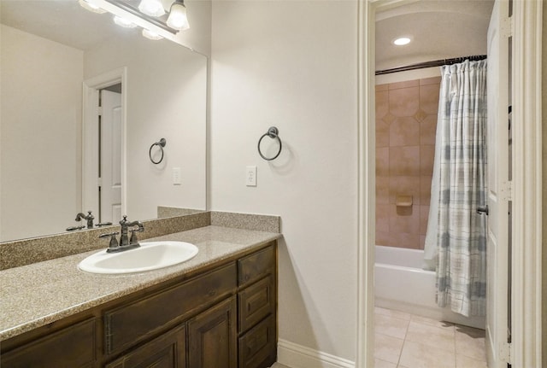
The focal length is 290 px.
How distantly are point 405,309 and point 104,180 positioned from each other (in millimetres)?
2479

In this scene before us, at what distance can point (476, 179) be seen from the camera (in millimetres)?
2338

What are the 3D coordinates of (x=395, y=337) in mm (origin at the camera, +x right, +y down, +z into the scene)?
(881, 1113, 2133)

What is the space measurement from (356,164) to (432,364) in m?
1.37

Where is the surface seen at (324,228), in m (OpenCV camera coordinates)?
(0.29, 0.26, 1.70)

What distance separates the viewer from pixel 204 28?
2.04 meters

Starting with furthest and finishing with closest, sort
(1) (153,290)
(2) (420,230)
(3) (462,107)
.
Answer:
(2) (420,230), (3) (462,107), (1) (153,290)

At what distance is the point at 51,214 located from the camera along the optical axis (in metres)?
1.30

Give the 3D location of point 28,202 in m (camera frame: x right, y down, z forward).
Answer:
(-1.03, 0.08, 1.24)

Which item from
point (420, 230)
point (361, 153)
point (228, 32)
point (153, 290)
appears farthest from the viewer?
point (420, 230)

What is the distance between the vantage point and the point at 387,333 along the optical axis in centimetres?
219

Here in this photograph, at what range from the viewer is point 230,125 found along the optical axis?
201cm

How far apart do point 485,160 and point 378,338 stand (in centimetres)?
161

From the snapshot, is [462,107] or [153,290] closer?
[153,290]

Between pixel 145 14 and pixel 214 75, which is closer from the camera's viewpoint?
pixel 145 14

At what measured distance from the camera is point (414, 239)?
322 centimetres

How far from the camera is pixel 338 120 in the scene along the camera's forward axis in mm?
1654

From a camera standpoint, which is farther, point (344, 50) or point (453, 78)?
point (453, 78)

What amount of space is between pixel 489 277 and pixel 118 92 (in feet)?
8.07

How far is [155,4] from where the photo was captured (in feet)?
5.24

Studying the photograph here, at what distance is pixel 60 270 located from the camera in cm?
112

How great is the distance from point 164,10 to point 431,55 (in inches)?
100

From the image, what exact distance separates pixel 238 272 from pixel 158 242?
45 centimetres
